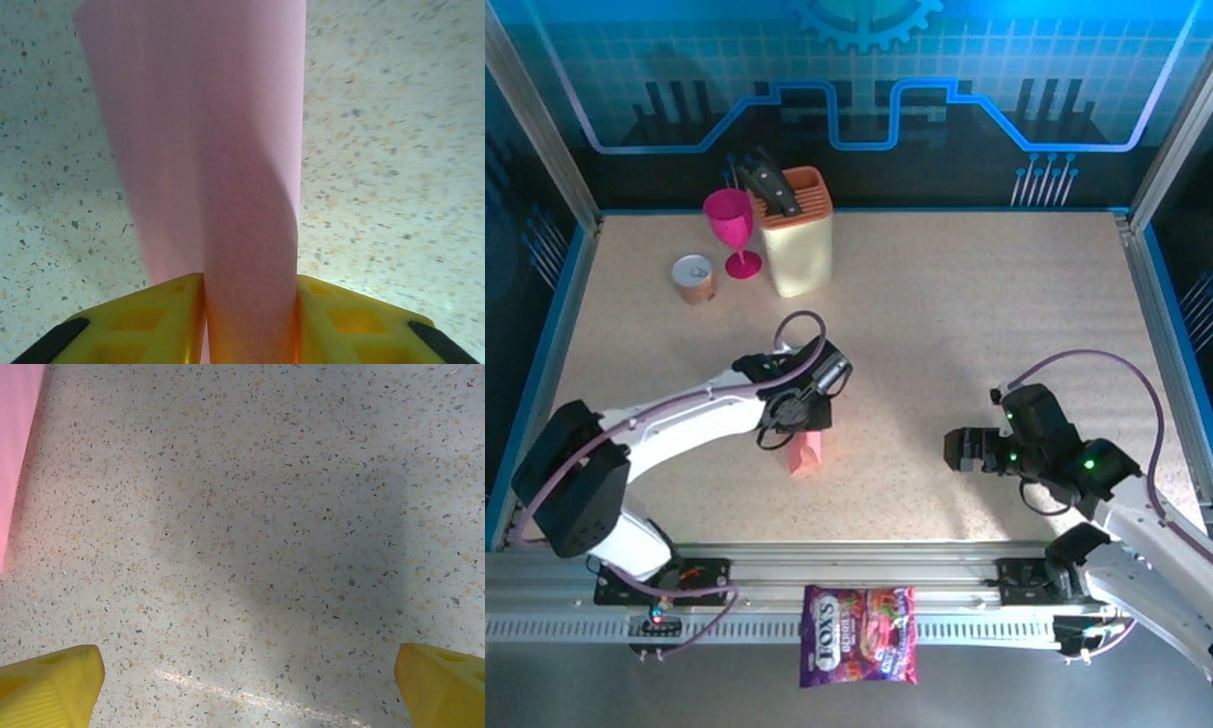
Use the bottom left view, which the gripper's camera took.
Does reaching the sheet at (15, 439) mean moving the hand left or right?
left
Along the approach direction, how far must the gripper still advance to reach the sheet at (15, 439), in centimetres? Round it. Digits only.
20
